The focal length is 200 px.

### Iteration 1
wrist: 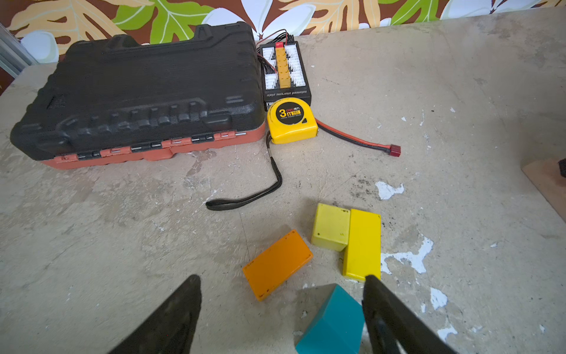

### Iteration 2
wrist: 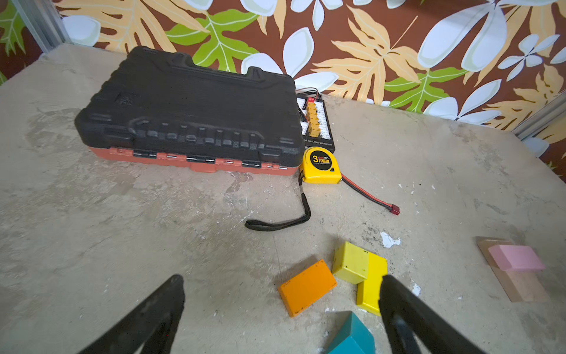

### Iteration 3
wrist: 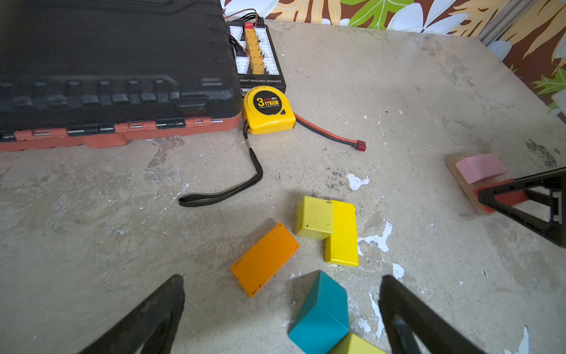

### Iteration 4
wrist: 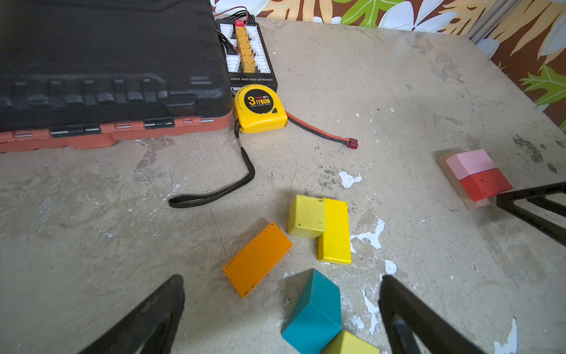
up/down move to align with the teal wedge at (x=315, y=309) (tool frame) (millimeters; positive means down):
+65
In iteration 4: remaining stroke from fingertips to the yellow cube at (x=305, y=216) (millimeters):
84
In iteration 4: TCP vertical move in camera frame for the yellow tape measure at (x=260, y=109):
up
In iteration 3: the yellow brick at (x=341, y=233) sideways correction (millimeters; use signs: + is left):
-61
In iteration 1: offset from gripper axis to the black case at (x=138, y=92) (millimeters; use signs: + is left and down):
(+162, -65)
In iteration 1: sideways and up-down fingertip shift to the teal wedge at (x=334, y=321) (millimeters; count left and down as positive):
(-39, +65)
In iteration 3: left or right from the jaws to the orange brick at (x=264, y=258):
left
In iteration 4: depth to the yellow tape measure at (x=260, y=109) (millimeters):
232
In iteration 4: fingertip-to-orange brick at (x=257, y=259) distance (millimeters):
80
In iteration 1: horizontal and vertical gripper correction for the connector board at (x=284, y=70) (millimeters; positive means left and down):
(-8, -85)
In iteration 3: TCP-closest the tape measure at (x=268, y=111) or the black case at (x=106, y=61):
tape measure
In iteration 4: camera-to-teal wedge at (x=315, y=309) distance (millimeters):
150
